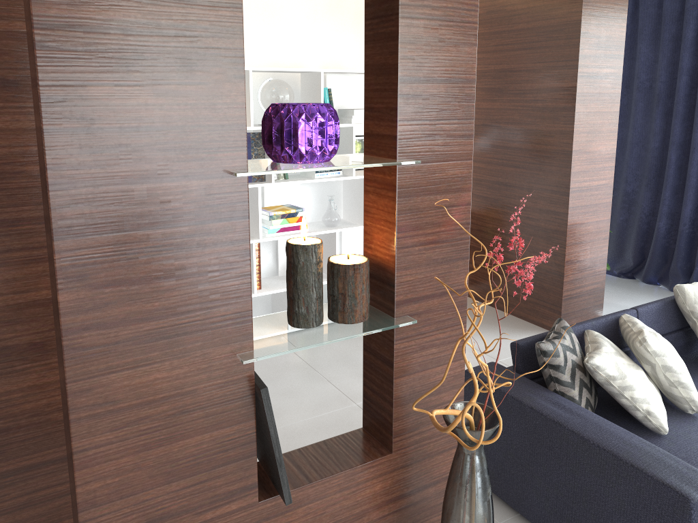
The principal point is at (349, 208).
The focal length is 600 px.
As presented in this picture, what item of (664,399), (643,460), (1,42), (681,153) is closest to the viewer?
(1,42)

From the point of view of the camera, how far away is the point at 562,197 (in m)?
4.08

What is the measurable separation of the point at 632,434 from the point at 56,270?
200cm

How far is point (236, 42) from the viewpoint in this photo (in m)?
0.87

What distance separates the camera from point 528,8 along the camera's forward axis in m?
4.17

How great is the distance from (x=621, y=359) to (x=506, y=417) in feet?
1.88

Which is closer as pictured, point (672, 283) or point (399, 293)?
point (399, 293)

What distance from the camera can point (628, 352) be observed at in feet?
9.55

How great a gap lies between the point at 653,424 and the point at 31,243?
237 cm

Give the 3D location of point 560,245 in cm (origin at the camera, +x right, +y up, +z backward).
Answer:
(145, -26, -413)

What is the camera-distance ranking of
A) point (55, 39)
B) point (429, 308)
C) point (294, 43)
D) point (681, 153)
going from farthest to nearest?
point (681, 153) → point (294, 43) → point (429, 308) → point (55, 39)

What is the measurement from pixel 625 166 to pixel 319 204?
2921mm

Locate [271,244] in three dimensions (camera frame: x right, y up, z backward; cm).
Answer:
(-55, -26, -424)

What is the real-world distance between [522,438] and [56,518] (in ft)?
5.60

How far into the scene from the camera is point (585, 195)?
4.11 metres

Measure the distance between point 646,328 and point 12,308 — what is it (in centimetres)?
255

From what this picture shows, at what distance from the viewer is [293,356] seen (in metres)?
3.87

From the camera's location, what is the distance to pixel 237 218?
36.0 inches

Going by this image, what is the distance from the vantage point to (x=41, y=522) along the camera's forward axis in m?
2.06

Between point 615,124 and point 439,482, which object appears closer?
point 439,482

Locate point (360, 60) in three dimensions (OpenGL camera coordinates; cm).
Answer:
(8, 107, -437)

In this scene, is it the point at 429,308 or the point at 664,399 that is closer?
the point at 429,308

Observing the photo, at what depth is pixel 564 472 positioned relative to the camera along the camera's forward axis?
7.06 ft
